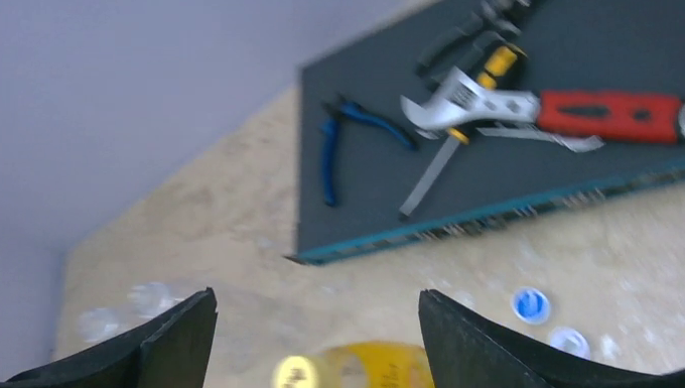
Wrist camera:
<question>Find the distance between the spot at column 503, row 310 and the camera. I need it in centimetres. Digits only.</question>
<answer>40.6</answer>
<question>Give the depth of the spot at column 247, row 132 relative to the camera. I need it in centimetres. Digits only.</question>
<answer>71.3</answer>
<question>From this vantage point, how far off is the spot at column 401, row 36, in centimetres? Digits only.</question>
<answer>53.9</answer>
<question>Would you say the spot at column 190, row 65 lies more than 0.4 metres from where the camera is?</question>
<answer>yes</answer>
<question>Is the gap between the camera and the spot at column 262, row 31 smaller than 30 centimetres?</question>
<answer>no</answer>
